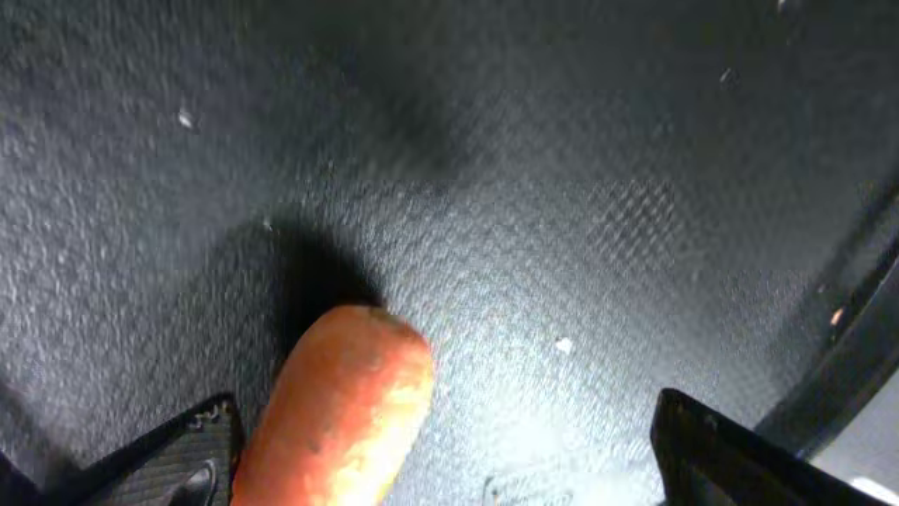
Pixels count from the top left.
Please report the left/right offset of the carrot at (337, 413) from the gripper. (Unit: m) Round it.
The side offset from the fingertips to the carrot at (337, 413) works out to 0.02 meters left.
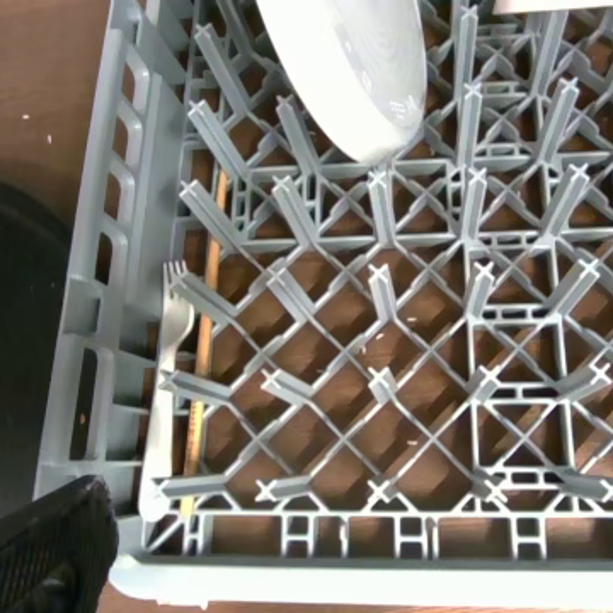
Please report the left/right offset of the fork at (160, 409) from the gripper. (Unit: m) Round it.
The side offset from the fingertips to the fork at (160, 409) works out to 0.13 meters left.
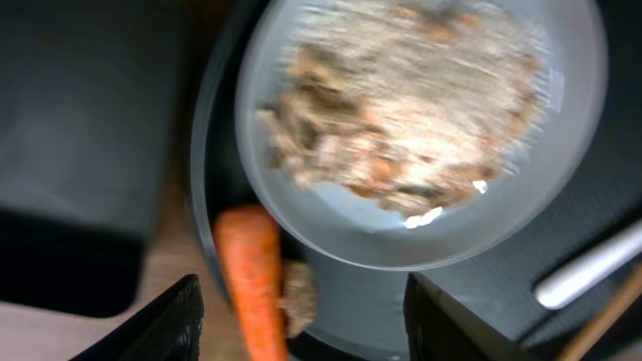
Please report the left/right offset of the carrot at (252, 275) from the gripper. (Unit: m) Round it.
The side offset from the fingertips to the carrot at (252, 275) works out to 0.03 meters left.
